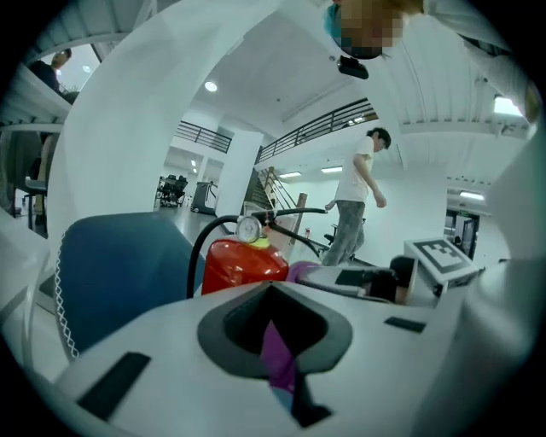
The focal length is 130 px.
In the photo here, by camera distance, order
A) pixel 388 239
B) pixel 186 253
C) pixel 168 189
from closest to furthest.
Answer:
pixel 186 253 < pixel 388 239 < pixel 168 189

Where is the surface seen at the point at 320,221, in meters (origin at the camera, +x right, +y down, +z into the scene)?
(1.416, 0.088, 3.656)

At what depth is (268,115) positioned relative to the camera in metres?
5.241

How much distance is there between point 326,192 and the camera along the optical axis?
362.5cm

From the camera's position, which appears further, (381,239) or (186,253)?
(381,239)

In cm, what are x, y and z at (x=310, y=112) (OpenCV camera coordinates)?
(161.8, -453.9, 447.2)

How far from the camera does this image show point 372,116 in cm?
166.6

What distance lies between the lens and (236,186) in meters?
2.458

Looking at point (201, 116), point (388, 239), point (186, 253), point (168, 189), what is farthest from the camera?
point (201, 116)

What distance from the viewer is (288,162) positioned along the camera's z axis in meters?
3.754

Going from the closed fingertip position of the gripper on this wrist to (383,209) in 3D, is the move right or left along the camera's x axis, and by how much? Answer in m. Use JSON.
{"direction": "right", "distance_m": 2.405}

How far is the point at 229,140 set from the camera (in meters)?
5.132

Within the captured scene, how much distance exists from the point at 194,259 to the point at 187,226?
228.8 centimetres

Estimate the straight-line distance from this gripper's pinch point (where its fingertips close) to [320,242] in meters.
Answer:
3.724

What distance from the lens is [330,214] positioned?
11.154ft

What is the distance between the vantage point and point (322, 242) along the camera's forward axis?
11.321ft

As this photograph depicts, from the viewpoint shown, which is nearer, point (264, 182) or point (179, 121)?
point (179, 121)

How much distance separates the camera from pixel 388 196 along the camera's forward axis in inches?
87.32

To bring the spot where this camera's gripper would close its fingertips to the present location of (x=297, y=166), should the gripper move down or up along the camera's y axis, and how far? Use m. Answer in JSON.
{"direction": "up", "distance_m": 1.769}

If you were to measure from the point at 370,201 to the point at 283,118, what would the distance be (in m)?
5.586

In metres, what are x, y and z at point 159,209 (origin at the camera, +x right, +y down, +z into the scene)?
(-2.648, -0.211, 2.456)

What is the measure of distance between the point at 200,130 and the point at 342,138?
5.208 m

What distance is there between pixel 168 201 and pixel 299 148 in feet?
13.049

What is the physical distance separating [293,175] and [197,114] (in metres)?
4.739

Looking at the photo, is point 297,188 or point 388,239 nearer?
point 388,239

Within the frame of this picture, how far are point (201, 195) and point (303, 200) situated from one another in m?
2.950

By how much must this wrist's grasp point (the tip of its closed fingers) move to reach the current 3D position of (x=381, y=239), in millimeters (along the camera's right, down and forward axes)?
(2306, 389, 2120)
